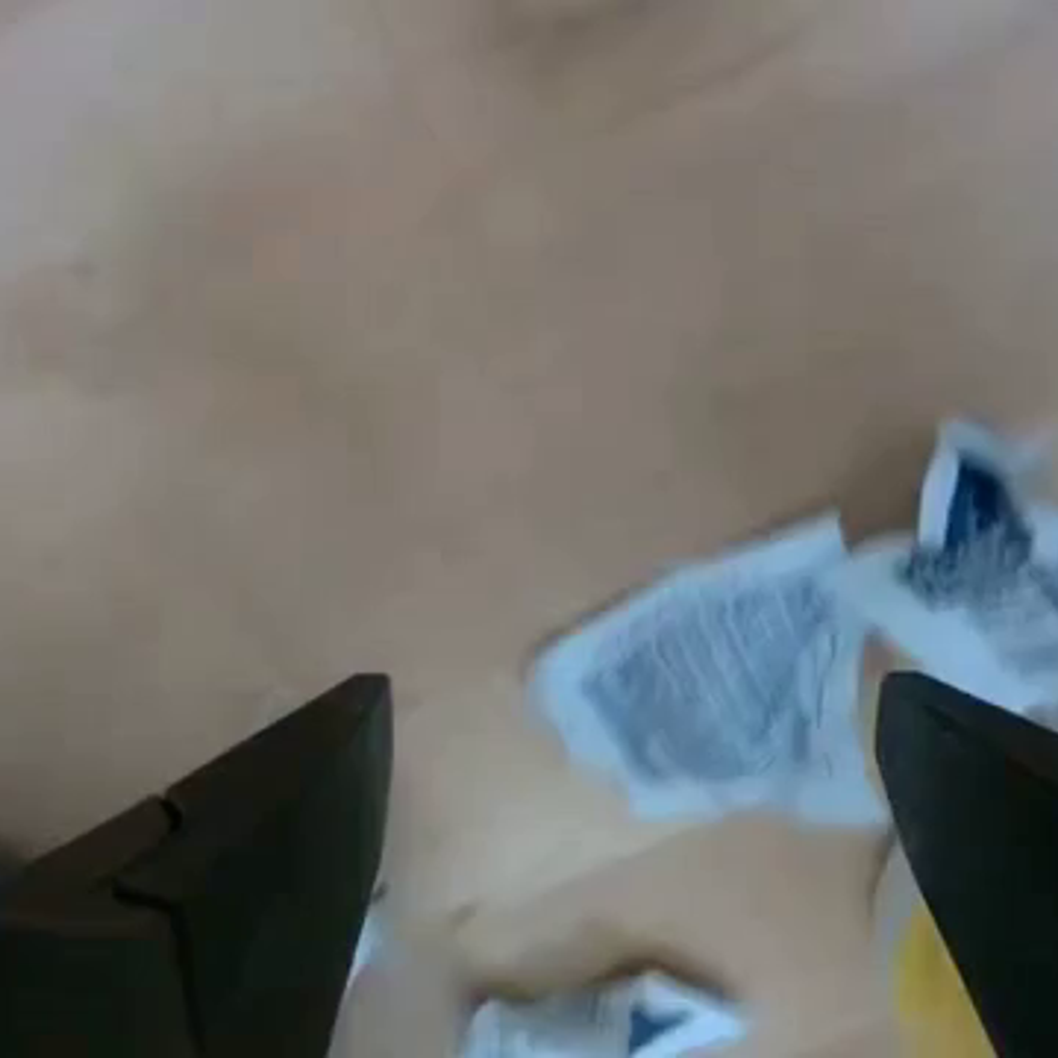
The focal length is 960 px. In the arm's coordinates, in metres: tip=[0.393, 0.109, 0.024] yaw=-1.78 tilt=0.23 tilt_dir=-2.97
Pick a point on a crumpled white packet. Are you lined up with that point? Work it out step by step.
Crumpled white packet: pixel (712, 674)
Where the gripper would land: (603, 588)
Error right in the image ≈ 0.015 m
Error up in the image ≈ -0.014 m
Image right, in the arm's axes = (cos(yaw), sin(yaw)) = (cos(-1.78), sin(-1.78)) = (-0.208, -0.978)
Image up, in the arm's axes = (-sin(yaw), cos(yaw)) = (0.978, -0.208)
Move = error right × image right + error up × image up = 0.015 × (-0.208, -0.978) + (-0.014) × (0.978, -0.208) = (-0.017, -0.012) m
New position = tip + move = (0.393, 0.109) + (-0.017, -0.012) = (0.376, 0.097) m
Length of the move = √((-0.017)² + (-0.012)²) = 0.021 m
Lined up (within 0.02 m)? 0.021 ≥ 0.02, so no
